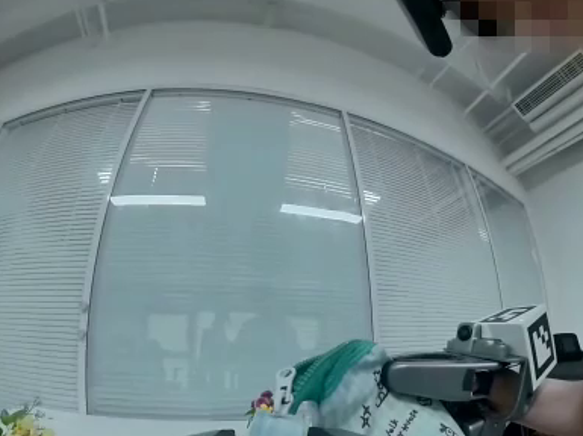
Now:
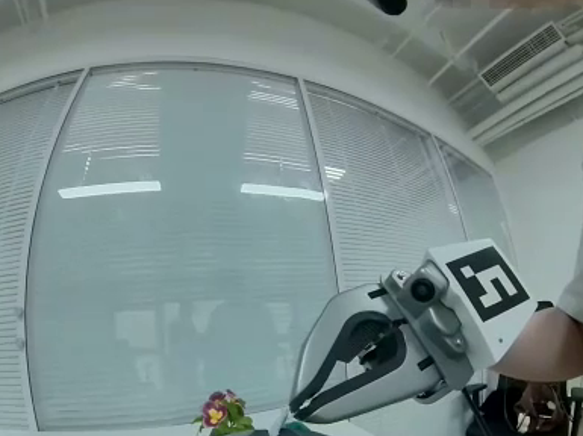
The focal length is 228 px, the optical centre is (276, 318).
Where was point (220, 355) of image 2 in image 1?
[259, 358]
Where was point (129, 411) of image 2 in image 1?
[172, 401]
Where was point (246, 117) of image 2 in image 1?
[293, 143]
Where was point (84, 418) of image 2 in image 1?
[128, 404]
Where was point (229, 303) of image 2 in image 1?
[271, 313]
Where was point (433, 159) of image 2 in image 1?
[466, 188]
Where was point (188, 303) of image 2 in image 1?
[235, 310]
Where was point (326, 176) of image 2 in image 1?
[364, 200]
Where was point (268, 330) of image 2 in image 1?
[304, 341]
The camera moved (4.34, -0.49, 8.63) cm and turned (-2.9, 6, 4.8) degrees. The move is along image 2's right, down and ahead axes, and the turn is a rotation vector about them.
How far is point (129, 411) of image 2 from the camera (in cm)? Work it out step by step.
Same point in image 1: (172, 401)
Lens distortion: too large to triangulate
Depth by eye ≈ 59.3 cm
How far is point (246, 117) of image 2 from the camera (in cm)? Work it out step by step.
Same point in image 1: (293, 143)
Lens distortion: too large to triangulate
Depth by eye ≈ 77.0 cm
